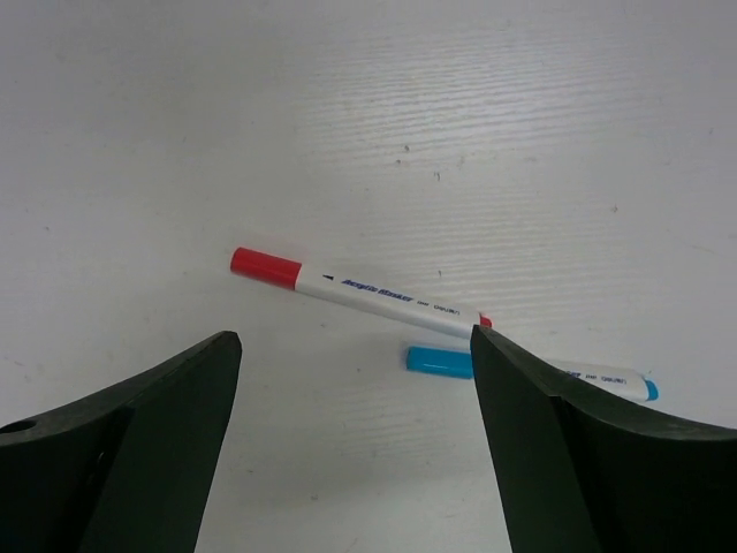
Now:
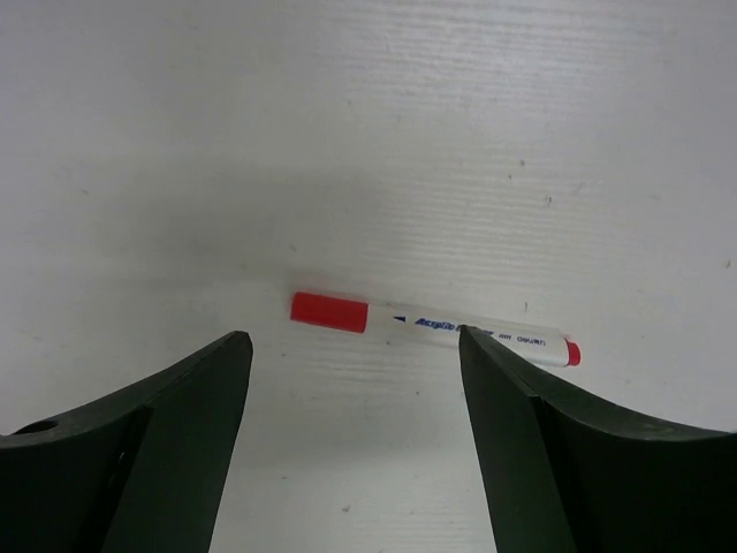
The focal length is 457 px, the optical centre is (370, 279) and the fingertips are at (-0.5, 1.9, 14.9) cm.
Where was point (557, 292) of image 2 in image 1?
[466, 254]
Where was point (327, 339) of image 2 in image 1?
[266, 295]
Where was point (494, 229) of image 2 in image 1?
[395, 200]
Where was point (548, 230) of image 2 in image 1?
[444, 200]
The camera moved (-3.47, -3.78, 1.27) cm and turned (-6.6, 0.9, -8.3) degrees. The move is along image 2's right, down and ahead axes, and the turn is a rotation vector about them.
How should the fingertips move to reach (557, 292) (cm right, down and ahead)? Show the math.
In image 1: (466, 254)
Lens distortion: small
Corrected for the turn = (466, 254) rotated by (6.6, -0.9, 8.3) degrees = (466, 215)
Shift in x = 466 - 557 = -91 px
Pixels from centre = 466 - 370 = 96 px
Depth = (focal length * move right - pixels from centre * move ahead) / shift = (457 * (-3.47) - 96 * 1.27) / (-91) = (-1585.79 - 121.92) / (-91) = -1707.71 / (-91) = 18.8 cm
Right of the camera = (x - centre x) * depth / focal length = (557 - 370) * 18.8 / 457 = 7.7 cm
Down from the camera = (y - centre y) * depth / focal length = (292 - 279) * 18.8 / 457 = 0.5 cm
From the fingertips = (right, down, depth) - fingertips = (7.7, 0.5, 18.8) - (-0.5, 1.9, 14.9) = (8.2, -1.4, 3.9) cm
Between the fingers? no
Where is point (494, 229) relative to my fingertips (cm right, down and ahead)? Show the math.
In image 1: (395, 200)
Lens distortion: small
Corrected for the turn = (395, 200) rotated by (6.6, -0.9, 8.3) degrees = (404, 149)
Shift in x = 404 - 494 = -90 px
Pixels from centre = 404 - 370 = 34 px
Depth = (focal length * move right - pixels from centre * move ahead) / shift = (457 * (-3.47) - 34 * 1.27) / (-90) = (-1585.79 - 43.18) / (-90) = -1628.97 / (-90) = 18.1 cm
Right of the camera = (x - centre x) * depth / focal length = (494 - 370) * 18.1 / 457 = 4.9 cm
Down from the camera = (y - centre y) * depth / focal length = (229 - 279) * 18.1 / 457 = -2.0 cm
From the fingertips = (right, down, depth) - fingertips = (4.9, -2.0, 18.1) - (-0.5, 1.9, 14.9) = (5.4, -3.9, 3.2) cm
Between the fingers? no
